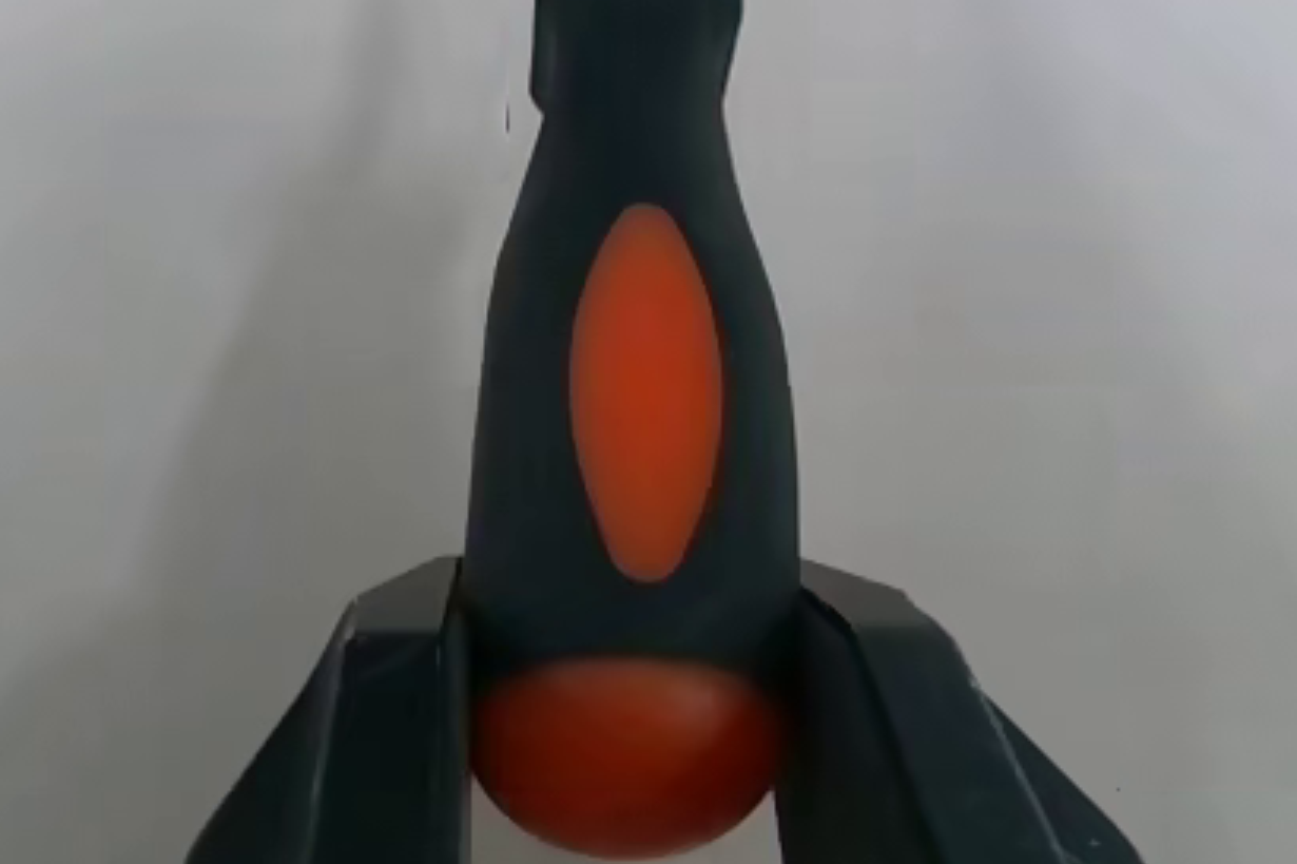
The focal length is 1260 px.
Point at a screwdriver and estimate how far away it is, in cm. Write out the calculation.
Location: (643, 384)
Endpoints: (488, 318), (776, 318)
Apparent size = 776 - 488 = 288 px
True size ~ 2.2 cm
Depth = focal length * true size / apparent size = 1260 * 2.2 / 288 = 9.6 cm
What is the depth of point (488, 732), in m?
0.084
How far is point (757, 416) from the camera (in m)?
0.089
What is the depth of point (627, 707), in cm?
8.0
